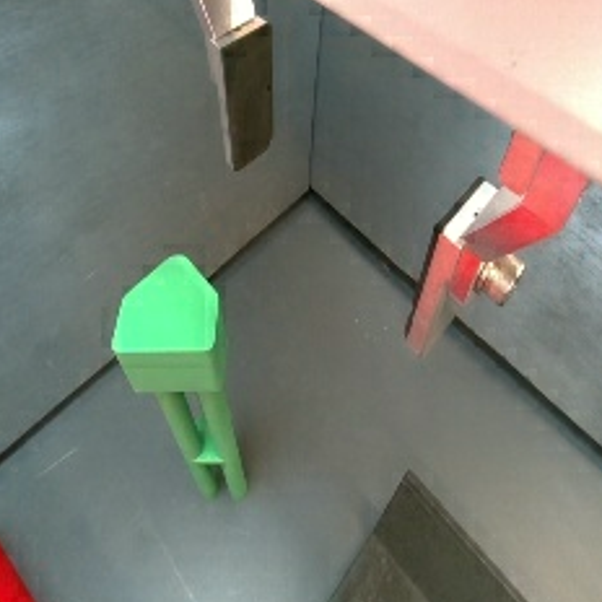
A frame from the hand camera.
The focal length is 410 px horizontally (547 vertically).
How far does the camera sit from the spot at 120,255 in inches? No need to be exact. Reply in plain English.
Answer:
13 inches, roughly.
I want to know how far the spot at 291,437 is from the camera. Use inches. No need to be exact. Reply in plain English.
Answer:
I'd estimate 12 inches.
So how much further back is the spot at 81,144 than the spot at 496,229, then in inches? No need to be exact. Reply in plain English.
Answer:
By about 8 inches.
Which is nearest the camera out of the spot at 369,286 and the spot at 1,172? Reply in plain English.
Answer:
The spot at 1,172 is in front.
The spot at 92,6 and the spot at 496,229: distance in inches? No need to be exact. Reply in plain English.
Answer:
Around 13 inches, point to point.
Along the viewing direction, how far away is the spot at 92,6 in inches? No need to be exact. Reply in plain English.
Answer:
The depth is 12 inches.
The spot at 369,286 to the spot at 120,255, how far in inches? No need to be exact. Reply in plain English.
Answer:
8 inches or so.
